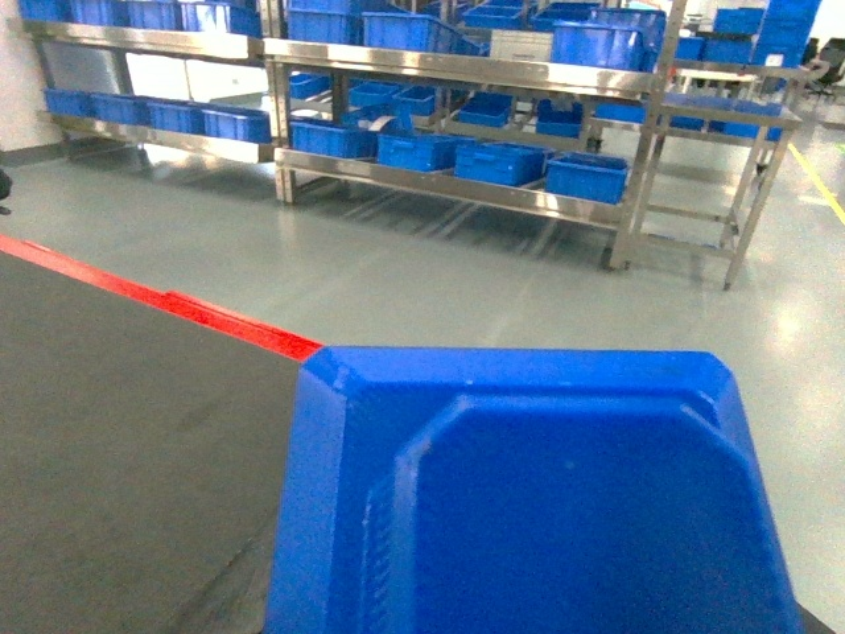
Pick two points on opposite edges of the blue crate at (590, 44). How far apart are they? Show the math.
Real span ≈ 37.5 cm
Opposite edges: (554, 41), (645, 50)
Span in the image = √((645 - 554)² + (50 - 41)²) = 91 px
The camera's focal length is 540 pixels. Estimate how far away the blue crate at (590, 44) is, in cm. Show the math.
Distance = focal length · real span / span in the image = 540 · 37.5 / 91 = 222.5 cm
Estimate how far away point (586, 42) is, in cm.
220.4
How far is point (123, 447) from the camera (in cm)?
38.0
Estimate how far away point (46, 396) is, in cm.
42.4
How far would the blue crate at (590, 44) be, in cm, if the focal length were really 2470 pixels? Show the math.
Distance = focal length · real span / span in the image = 2470 · 37.5 / 91 = 1017.9 cm
